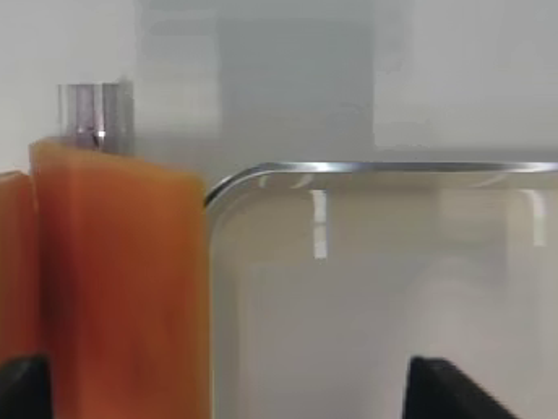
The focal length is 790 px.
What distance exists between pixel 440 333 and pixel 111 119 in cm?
13.4

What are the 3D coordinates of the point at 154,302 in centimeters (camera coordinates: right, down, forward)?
(-2.9, 2.2, 18.7)

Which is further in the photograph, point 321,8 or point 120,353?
point 321,8

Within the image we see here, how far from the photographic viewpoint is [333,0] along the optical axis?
0.849 feet

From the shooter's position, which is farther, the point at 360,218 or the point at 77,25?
the point at 360,218

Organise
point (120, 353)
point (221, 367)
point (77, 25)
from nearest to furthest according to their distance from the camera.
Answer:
point (120, 353) → point (77, 25) → point (221, 367)

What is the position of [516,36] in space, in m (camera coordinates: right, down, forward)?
(0.078, -0.057, 0.269)

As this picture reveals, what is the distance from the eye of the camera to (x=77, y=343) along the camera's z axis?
207 millimetres

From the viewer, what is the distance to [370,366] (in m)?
0.279

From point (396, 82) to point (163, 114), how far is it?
0.078 meters

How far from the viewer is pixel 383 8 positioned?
26.2 cm

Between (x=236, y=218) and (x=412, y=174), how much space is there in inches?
2.42

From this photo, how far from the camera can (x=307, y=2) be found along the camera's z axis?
0.845ft

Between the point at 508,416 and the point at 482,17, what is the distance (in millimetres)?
192

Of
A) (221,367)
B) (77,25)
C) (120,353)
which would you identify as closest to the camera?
(120,353)

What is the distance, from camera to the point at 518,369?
28.6 cm

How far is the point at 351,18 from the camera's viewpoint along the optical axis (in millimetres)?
260

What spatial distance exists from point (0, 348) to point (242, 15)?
134 mm

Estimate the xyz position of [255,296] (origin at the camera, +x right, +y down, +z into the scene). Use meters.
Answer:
(-0.008, 0.030, 0.270)

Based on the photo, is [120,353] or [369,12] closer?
[120,353]

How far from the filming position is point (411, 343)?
280 mm

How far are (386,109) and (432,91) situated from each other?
1.6 cm

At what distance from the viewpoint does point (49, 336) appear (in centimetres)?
21.4
